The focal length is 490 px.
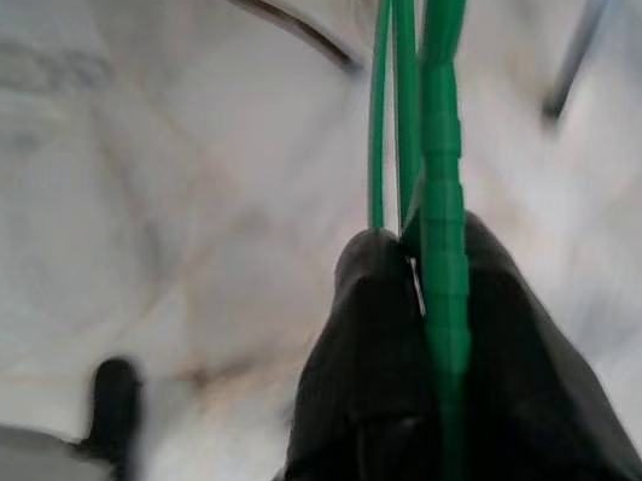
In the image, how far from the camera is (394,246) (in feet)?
0.25

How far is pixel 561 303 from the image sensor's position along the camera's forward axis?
62.8 centimetres

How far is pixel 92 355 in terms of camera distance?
26.34 inches

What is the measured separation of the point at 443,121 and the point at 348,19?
2.411 ft

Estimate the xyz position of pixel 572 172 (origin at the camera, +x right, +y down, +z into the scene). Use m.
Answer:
(0.340, -0.091, 0.645)

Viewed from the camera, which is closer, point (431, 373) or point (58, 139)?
point (431, 373)

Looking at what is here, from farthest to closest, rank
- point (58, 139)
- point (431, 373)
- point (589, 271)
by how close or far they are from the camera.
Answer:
point (58, 139), point (589, 271), point (431, 373)

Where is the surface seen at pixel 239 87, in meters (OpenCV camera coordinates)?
(-0.126, -0.237, 0.754)

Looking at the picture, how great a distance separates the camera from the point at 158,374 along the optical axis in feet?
2.16

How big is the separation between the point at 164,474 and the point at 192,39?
64.8 cm

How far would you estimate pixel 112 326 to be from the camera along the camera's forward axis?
67.1 cm

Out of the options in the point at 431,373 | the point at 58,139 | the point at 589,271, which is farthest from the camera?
the point at 58,139

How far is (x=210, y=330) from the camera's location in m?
0.66

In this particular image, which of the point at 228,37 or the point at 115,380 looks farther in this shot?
the point at 228,37

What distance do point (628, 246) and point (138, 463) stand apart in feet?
2.29

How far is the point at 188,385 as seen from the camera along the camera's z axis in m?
0.65

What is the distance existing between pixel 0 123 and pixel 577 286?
91.0cm

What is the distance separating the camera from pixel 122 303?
2.212 feet

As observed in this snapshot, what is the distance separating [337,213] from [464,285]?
60.2 centimetres

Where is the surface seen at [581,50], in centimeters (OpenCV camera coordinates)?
(32.0, -23.5, 58.0)

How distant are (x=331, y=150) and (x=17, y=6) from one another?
619 millimetres

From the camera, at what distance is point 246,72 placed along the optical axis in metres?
0.76
